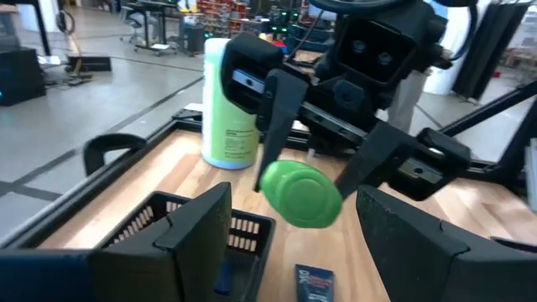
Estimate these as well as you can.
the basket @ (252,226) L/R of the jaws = left
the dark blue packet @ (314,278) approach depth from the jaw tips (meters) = 0.140
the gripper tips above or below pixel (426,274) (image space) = above
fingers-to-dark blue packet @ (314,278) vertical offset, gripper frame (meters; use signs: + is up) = -0.179
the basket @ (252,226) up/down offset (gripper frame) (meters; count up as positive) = -0.135
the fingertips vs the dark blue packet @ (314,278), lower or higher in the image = higher
